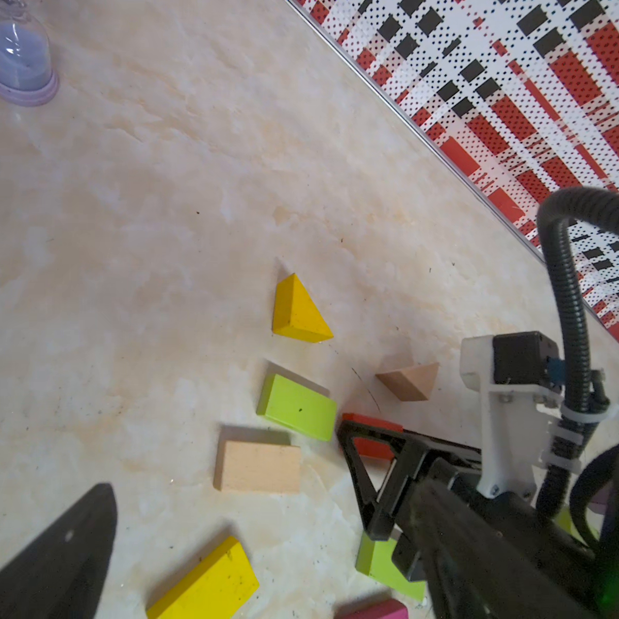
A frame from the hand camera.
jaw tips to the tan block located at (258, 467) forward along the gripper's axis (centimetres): 10.2
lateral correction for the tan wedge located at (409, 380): right
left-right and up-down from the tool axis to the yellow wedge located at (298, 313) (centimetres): right 2.5 / down 3.6
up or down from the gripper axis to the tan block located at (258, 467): down
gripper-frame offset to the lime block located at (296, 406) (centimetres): right 2.3 / down 9.2 / forward 13.8
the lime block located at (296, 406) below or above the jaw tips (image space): above
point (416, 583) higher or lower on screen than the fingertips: lower
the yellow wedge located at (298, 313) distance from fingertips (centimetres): 17.5
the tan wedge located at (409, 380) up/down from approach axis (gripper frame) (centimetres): down 10.3
